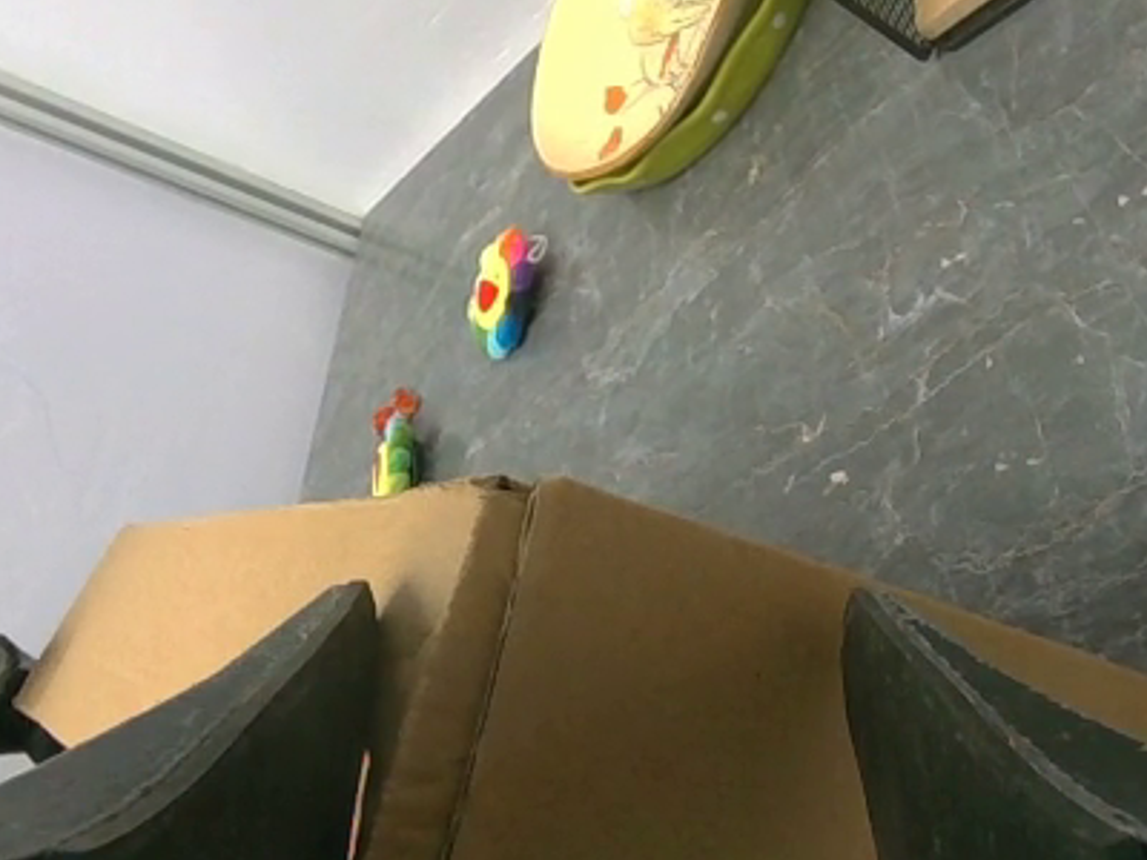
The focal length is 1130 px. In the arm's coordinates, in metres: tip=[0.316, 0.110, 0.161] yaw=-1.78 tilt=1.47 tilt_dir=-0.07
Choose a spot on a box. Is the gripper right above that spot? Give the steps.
Box: pixel (615, 812)
Where the gripper would land: (617, 612)
Error right in the picture: about 0.001 m
Error up in the picture: about -0.026 m
Picture right, in the arm's axes = (cos(yaw), sin(yaw)) = (cos(-1.78), sin(-1.78)) = (-0.208, -0.978)
Picture up, in the arm's axes = (-sin(yaw), cos(yaw)) = (0.978, -0.208)
Move = error right * picture right + error up * picture up = 0.001 * (-0.208, -0.978) + (-0.026) * (0.978, -0.208) = (-0.026, 0.004) m
Goal = tip + move = (0.316, 0.110) + (-0.026, 0.004) = (0.290, 0.114) m
Length of the move = sqrt((-0.026)^2 + 0.004^2) = 0.026 m
Lined up (within 0.02 m)? 0.026 >= 0.02, so no
